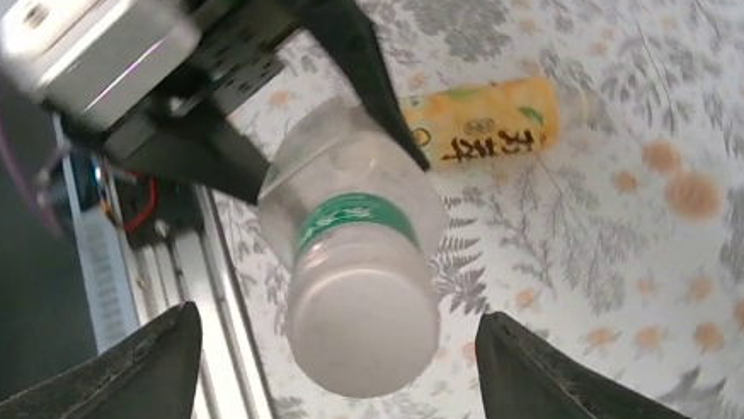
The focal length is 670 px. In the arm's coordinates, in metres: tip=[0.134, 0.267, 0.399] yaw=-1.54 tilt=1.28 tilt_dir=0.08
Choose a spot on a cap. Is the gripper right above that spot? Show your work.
Cap: at (360, 315)
Going straight down, the gripper lands at: (356, 354)
Offset right in the image: about 0.002 m
Offset up in the image: about 0.008 m
Image right, in the arm's axes = (cos(yaw), sin(yaw)) = (cos(-1.54), sin(-1.54)) = (0.031, -1.000)
Image up, in the arm's axes = (-sin(yaw), cos(yaw)) = (1.000, 0.031)
Move = offset right * image right + offset up * image up = 0.002 * (0.031, -1.000) + 0.008 * (1.000, 0.031) = (0.008, -0.002) m
Target = tip + move = (0.134, 0.267) + (0.008, -0.002) = (0.142, 0.265) m
Distance to move = sqrt(0.008^2 + (-0.002)^2) = 0.008 m
Lined up (within 0.02 m)? 0.008 < 0.02, so yes
